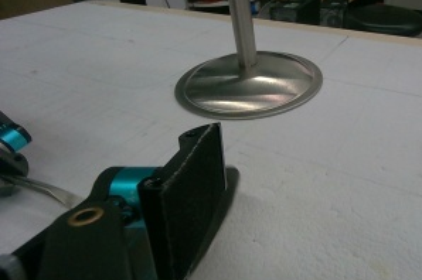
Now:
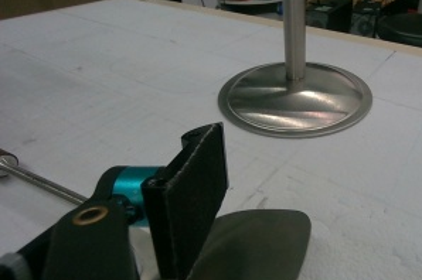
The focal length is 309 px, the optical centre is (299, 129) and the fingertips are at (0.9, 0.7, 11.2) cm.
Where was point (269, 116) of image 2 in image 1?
[223, 102]
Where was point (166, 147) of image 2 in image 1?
[123, 137]
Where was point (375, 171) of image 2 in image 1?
[321, 142]
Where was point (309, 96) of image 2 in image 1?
[261, 81]
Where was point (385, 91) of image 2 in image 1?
[336, 72]
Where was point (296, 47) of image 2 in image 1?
[245, 36]
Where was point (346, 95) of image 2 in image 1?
[297, 78]
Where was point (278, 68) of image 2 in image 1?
[232, 58]
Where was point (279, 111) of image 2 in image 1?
[232, 96]
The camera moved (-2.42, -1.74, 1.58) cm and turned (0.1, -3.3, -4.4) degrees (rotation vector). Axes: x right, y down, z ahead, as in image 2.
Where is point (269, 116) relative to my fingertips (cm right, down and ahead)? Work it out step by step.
Same point in image 1: (223, 102)
Lens distortion: small
Corrected for the turn = (223, 102) rotated by (-0.1, 3.3, 4.4) degrees = (244, 98)
Shift in x = 244 - 269 = -25 px
Pixels from centre = 244 - 299 = -55 px
Depth = (focal length * move right - pixels from centre * move ahead) / shift = (309 * (-2.42) - (-55) * 1.58) / (-25) = (-747.78 - (-86.9)) / (-25) = -660.88 / (-25) = 26.4 cm
Right of the camera = (x - centre x) * depth / focal length = (269 - 299) * 26.4 / 309 = -2.6 cm
Down from the camera = (y - centre y) * depth / focal length = (116 - 129) * 26.4 / 309 = -1.1 cm
Offset = (right, down, depth) - fingertips = (-2.6, -1.1, 26.4) - (0.9, 0.7, 11.2) = (-3.5, -1.8, 15.2) cm
Between the fingers? no
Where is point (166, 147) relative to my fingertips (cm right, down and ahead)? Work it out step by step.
Same point in image 1: (123, 137)
Lens distortion: small
Corrected for the turn = (123, 137) rotated by (-0.1, 3.3, 4.4) degrees = (146, 125)
Shift in y = 125 - 147 = -22 px
Pixels from centre = 125 - 129 = -4 px
Depth = (focal length * move down - pixels from centre * move ahead) / shift = (309 * (-1.74) - (-4) * 1.58) / (-22) = (-537.66 - (-6.32)) / (-22) = -531.34 / (-22) = 24.2 cm
Right of the camera = (x - centre x) * depth / focal length = (166 - 299) * 24.2 / 309 = -10.4 cm
Down from the camera = (y - centre y) * depth / focal length = (147 - 129) * 24.2 / 309 = 1.4 cm
Offset = (right, down, depth) - fingertips = (-10.4, 1.4, 24.2) - (0.9, 0.7, 11.2) = (-11.3, 0.7, 13.0) cm
Between the fingers? no
